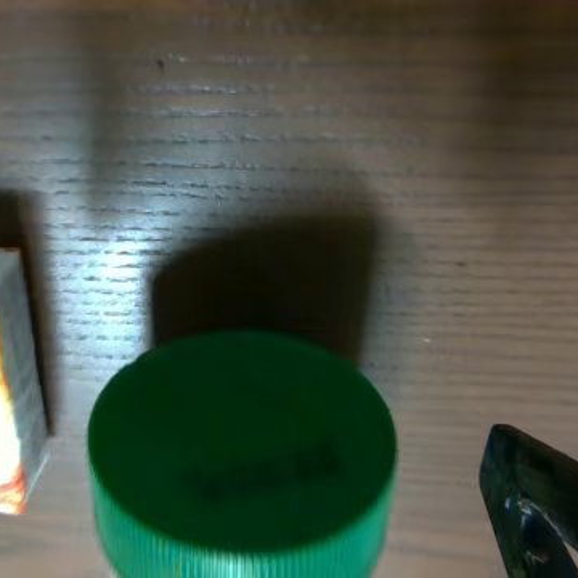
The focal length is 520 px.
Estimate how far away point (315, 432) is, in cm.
10.8
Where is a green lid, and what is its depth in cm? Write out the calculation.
Position in the image: (243, 426)
Opposite edges: (90, 455), (394, 455)
Size in pixels = 394 - 90 = 304 px
True size ≈ 6.1 cm
Depth = focal length * true size / size in pixels = 520 * 6.1 / 304 = 10.4 cm
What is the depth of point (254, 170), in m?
0.120
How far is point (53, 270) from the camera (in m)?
0.136
